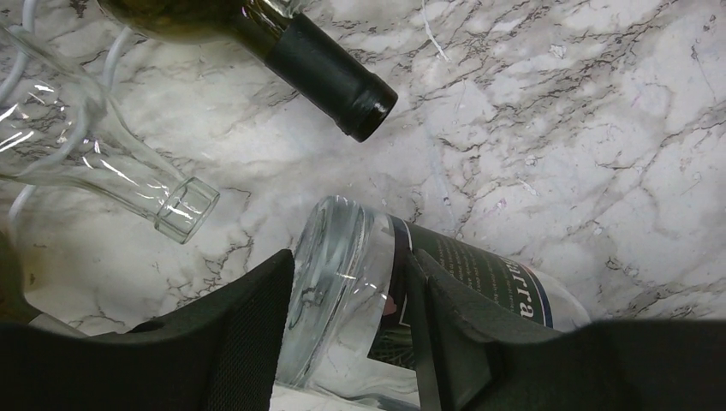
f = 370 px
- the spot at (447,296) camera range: 9.4 centimetres.
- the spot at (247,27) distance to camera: 15.2 centimetres.
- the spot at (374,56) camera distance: 21.2 centimetres.
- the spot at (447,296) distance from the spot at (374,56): 16.2 centimetres.
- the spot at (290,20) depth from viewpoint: 15.4 centimetres.
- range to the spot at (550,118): 23.5 centimetres.
